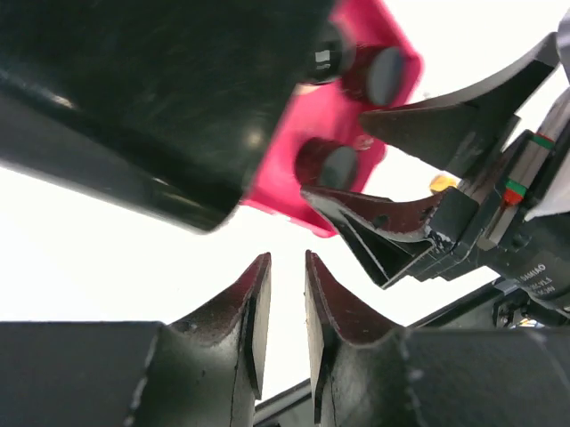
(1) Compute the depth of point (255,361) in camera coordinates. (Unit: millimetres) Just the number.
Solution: 118
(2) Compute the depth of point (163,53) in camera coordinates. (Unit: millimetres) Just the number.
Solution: 108
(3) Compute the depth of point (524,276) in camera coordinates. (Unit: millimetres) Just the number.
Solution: 155
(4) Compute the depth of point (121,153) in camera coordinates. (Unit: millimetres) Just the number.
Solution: 114
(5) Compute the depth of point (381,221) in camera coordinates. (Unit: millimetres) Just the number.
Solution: 165
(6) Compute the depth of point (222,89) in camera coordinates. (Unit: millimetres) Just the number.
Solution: 116
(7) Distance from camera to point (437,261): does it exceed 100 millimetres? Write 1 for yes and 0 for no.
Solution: 1
